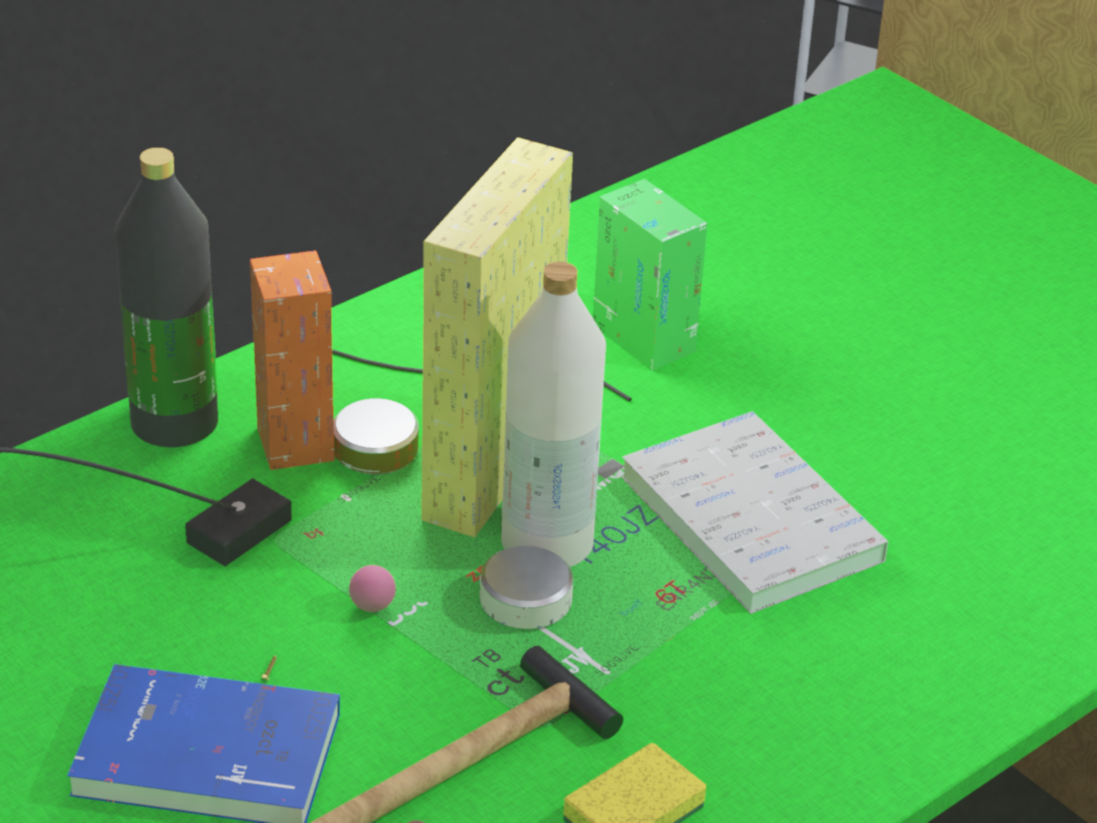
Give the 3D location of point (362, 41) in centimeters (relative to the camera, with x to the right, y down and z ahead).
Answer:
(-37.0, -73.5, 500.4)

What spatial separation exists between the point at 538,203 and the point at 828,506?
1.354 feet

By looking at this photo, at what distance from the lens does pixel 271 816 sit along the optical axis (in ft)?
6.893

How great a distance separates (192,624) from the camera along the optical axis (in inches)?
90.38

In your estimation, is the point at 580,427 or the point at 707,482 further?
the point at 707,482

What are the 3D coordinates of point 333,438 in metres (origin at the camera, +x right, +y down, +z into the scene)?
(-0.211, 0.026, 2.472)

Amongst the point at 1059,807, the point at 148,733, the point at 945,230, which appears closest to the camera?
the point at 148,733

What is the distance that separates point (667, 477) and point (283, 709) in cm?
47.8

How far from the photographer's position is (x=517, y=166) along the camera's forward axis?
2.327 metres

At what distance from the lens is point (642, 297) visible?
2.592 m

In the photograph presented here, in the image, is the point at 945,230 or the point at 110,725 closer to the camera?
the point at 110,725

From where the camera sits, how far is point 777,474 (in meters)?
2.457

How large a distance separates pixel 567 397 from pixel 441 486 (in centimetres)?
19.9

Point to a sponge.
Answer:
(638, 792)

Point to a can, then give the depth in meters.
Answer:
[526, 587], 2.299 meters

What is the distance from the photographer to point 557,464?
2294 millimetres

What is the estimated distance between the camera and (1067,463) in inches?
99.63

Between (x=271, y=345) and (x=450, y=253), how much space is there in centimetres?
25.1

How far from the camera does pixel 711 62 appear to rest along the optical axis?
4.990 metres
